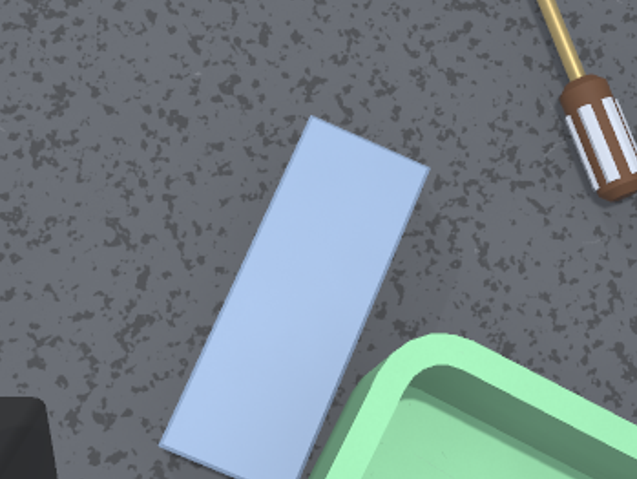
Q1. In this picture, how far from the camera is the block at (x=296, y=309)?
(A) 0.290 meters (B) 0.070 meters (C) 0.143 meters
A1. (A)

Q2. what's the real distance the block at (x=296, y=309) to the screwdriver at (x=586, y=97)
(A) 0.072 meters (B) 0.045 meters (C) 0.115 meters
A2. (C)

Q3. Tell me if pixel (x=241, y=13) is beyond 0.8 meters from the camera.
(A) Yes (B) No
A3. (B)

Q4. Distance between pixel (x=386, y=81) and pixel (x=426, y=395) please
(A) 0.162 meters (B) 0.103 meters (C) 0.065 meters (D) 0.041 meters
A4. (B)

